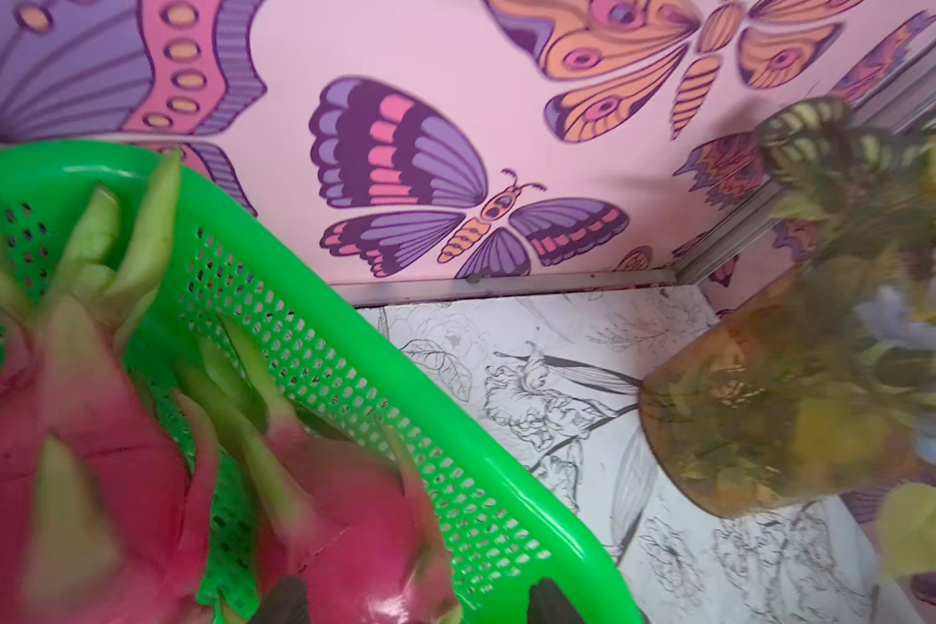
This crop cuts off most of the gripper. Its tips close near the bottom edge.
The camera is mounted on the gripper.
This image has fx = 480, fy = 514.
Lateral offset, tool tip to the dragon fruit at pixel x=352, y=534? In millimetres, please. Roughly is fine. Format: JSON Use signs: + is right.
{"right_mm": -28}
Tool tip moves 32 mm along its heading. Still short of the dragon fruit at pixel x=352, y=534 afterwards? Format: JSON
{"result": true}
